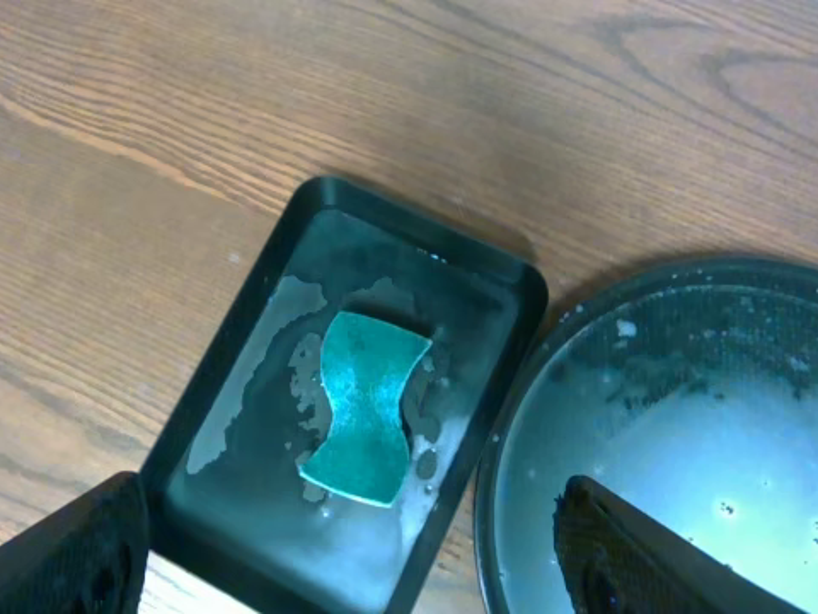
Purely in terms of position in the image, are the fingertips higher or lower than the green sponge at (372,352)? lower
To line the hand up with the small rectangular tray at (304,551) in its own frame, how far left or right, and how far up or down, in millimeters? left by 32; down by 236
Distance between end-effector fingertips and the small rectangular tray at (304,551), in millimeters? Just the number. 304
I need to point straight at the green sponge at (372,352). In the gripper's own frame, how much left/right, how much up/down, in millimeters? right by 13; down by 114
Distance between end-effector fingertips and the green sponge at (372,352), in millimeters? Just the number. 269
